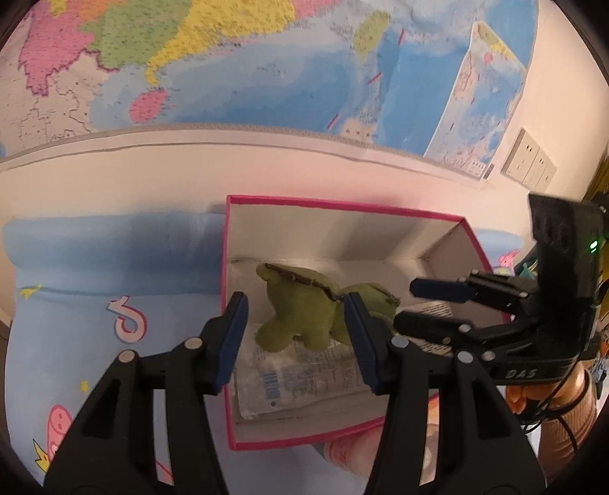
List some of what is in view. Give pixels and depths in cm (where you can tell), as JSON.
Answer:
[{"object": "pink-edged white box", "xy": [342, 207], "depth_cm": 20.8}, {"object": "blue cartoon-print bedsheet", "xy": [95, 304]}, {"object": "large map", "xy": [266, 68], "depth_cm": 14.2}, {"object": "green plush dinosaur", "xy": [300, 308], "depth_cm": 17.2}]

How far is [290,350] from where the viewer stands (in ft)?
0.63

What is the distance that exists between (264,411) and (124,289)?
0.20 m

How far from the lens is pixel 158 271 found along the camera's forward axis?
0.757 ft

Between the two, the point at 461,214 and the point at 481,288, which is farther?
the point at 461,214

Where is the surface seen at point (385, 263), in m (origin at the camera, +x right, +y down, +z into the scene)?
(0.119, 0.032, 0.294)

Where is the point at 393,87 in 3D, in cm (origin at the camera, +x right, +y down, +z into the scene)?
(8.7, -13.4, 16.1)

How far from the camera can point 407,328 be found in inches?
5.30

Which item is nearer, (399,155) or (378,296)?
(378,296)

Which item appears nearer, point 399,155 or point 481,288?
point 481,288

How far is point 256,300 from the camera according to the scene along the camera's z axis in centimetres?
22.9

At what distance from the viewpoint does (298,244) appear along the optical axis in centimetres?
24.2

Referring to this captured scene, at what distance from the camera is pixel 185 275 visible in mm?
239

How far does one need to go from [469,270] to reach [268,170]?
26.8 cm

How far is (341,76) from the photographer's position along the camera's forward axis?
15.3 centimetres

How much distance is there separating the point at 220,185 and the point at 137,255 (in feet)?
0.40

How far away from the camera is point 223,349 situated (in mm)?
74

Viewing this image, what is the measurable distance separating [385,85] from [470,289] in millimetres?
187
